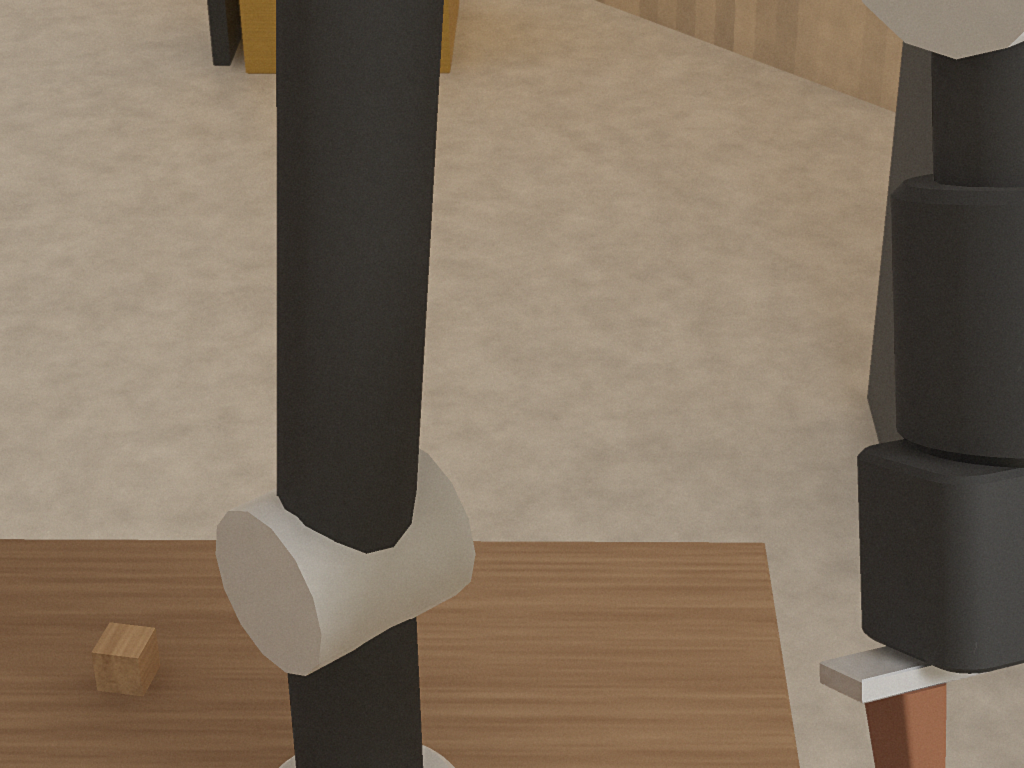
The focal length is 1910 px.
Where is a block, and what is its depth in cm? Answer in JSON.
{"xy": [126, 659], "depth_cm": 88.9}
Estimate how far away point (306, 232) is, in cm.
61.5
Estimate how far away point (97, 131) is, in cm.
348.4
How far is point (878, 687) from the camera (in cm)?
45.6
